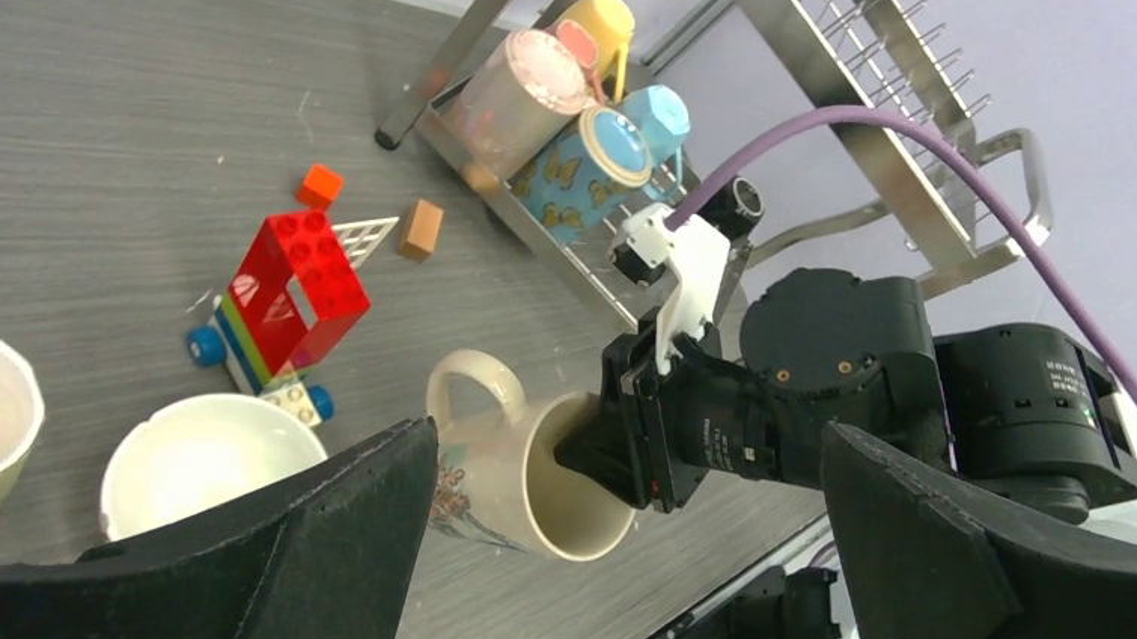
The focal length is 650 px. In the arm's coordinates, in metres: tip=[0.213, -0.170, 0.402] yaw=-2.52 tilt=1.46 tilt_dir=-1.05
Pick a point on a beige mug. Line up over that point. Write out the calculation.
Beige mug: pixel (517, 504)
Going straight down, the gripper lands at: (223, 630)
Gap right in the picture ≈ 0.076 m
Gap up in the picture ≈ 0.045 m
Picture right, in the arm's axes = (cos(yaw), sin(yaw)) = (cos(-2.52), sin(-2.52)) = (-0.813, -0.582)
Picture up, in the arm's axes = (-sin(yaw), cos(yaw)) = (0.582, -0.813)
Move = gap right × picture right + gap up × picture up = 0.076 × (-0.813, -0.582) + 0.045 × (0.582, -0.813) = (-0.036, -0.081) m
Target = tip + move = (0.213, -0.170) + (-0.036, -0.081) = (0.177, -0.251) m
Distance to move = √((-0.036)² + (-0.081)²) = 0.089 m
Lined up before the move (within 0.02 m)? 0.089 ≥ 0.02, so no
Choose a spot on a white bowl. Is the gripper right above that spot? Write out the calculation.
White bowl: pixel (219, 445)
Going straight down, the gripper lands at: (223, 630)
Gap right in the picture ≈ -0.042 m
Gap up in the picture ≈ 0.095 m
Picture right, in the arm's axes = (cos(yaw), sin(yaw)) = (cos(-2.52), sin(-2.52)) = (-0.813, -0.582)
Picture up, in the arm's axes = (-sin(yaw), cos(yaw)) = (0.582, -0.813)
Move = gap right × picture right + gap up × picture up = -0.042 × (-0.813, -0.582) + 0.095 × (0.582, -0.813) = (0.089, -0.053) m
Target = tip + move = (0.213, -0.170) + (0.089, -0.053) = (0.302, -0.223) m
Distance to move = √(0.089² + (-0.053)²) = 0.104 m
Lined up (within 0.02 m)? 0.104 ≥ 0.02, so no
